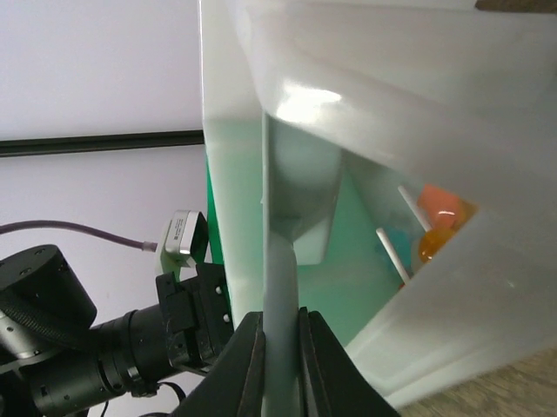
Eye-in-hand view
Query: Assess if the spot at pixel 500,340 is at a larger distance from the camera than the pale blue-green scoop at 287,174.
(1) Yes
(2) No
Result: 2
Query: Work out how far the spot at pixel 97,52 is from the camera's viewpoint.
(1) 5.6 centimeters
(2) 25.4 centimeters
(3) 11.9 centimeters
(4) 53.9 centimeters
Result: 4
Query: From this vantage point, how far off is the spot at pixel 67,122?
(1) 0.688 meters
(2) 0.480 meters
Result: 1
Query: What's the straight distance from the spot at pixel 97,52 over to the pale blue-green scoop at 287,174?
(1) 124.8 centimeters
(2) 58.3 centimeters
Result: 2
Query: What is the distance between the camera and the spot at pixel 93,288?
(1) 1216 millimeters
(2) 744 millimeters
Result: 2
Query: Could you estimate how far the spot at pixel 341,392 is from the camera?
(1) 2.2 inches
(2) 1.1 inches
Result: 1
